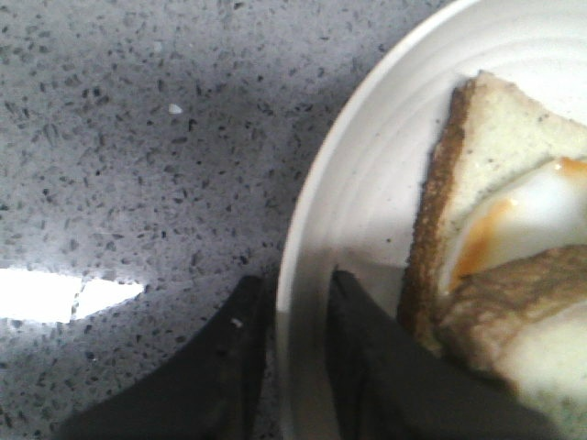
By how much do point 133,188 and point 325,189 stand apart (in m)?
0.051

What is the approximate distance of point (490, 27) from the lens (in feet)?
0.415

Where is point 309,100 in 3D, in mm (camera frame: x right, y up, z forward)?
(4, 29, 132)

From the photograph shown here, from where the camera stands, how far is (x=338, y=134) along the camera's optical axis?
0.344 feet

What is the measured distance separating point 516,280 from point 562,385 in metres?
0.021

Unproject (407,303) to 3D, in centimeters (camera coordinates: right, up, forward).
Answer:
(3.2, -2.9, 12.6)

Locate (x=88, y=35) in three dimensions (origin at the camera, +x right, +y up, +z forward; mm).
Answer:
(-54, 43, 120)

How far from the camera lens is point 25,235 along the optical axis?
0.375ft

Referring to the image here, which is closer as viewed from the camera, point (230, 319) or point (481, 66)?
point (230, 319)

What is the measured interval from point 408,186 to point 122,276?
0.276 ft

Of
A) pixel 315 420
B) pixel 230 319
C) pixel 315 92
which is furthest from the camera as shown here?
pixel 315 92

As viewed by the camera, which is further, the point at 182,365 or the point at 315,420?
the point at 315,420

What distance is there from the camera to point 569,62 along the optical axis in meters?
0.143

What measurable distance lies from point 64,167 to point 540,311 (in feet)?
0.373

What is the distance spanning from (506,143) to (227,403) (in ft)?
0.321

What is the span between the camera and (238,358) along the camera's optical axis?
0.078m

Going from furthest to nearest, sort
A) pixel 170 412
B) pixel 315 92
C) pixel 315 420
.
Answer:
pixel 315 92 → pixel 315 420 → pixel 170 412

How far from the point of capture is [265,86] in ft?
0.424

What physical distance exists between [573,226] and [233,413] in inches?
3.84

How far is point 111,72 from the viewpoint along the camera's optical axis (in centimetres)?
12.0

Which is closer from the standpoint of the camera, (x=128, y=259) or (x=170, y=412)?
(x=170, y=412)

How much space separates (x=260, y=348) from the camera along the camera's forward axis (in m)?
0.103

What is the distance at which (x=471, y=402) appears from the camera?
63mm
